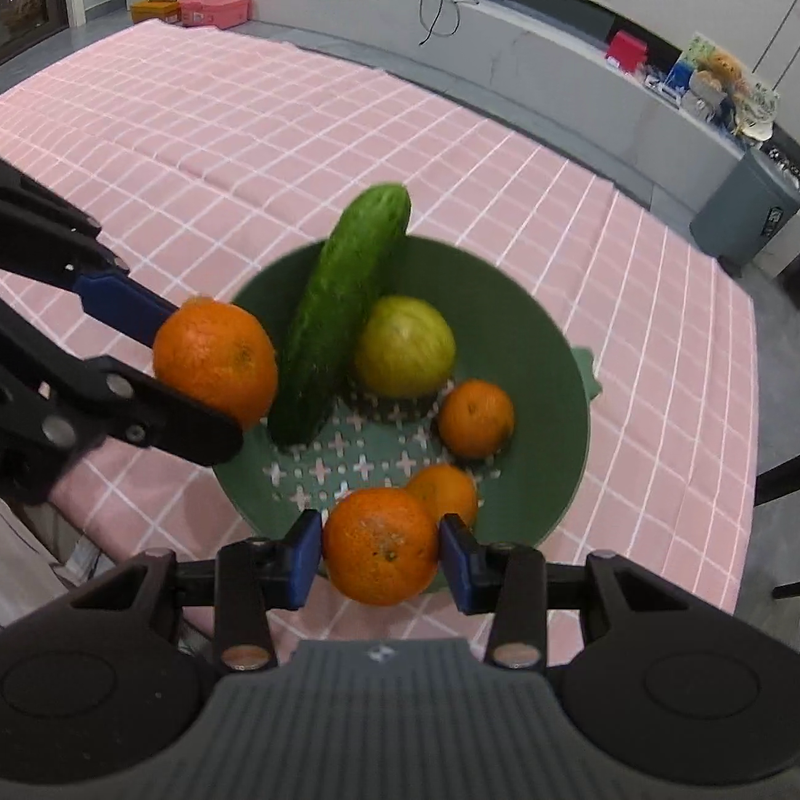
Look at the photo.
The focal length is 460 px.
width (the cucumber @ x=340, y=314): 36 mm
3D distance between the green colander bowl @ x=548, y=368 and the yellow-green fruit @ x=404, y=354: 84 mm
